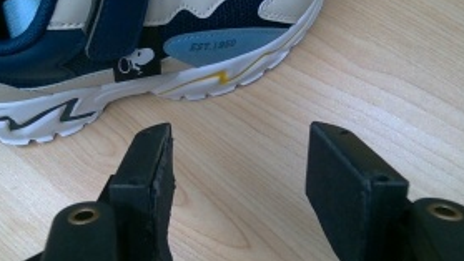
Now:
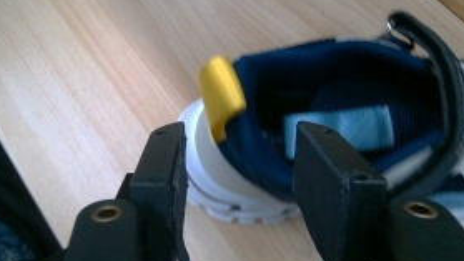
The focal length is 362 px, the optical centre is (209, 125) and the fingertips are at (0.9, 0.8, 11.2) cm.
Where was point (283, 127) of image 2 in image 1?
[4, 14]
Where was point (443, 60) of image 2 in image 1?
out of view
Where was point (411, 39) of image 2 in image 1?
out of view
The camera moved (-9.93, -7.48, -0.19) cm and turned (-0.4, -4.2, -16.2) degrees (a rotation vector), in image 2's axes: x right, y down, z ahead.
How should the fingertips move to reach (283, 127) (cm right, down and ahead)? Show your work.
Same point in image 1: (4, 14)
Lens distortion: small
Without the rotation = (4, 14) rotated by (0.4, 4.2, 16.2) degrees = (74, -32)
Disparity in x = 74 - 283 = -209 px
Pixels from centre = 74 - 209 = -135 px
Depth = (focal length * move right - pixels from centre * move ahead) / disparity = (362 * (-9.93) - (-135) * (-0.19)) / (-209) = (-3594.66 - 25.65) / (-209) = -3620.31 / (-209) = 17.3 cm
Right of the camera = (x - centre x) * depth / focal length = (283 - 209) * 17.3 / 362 = 3.5 cm
Down from the camera = (y - centre y) * depth / focal length = (127 - 125) * 17.3 / 362 = 0.1 cm
Offset = (right, down, depth) - fingertips = (3.5, 0.1, 17.3) - (0.9, 0.8, 11.2) = (2.6, -0.7, 6.1) cm
Between the fingers? no
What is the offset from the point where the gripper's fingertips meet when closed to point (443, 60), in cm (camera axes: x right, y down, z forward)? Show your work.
Same point in image 1: out of view, so can't triangulate
Depth by eye: about 13.8 cm
Right of the camera = (x - centre x) * depth / focal length = (443 - 209) * 13.8 / 362 = 8.9 cm
Down from the camera = (y - centre y) * depth / focal length = (60 - 125) * 13.8 / 362 = -2.5 cm
Offset = (right, down, depth) - fingertips = (8.9, -2.5, 13.8) - (0.9, 0.8, 11.2) = (8.0, -3.3, 2.6) cm
Between the fingers? no
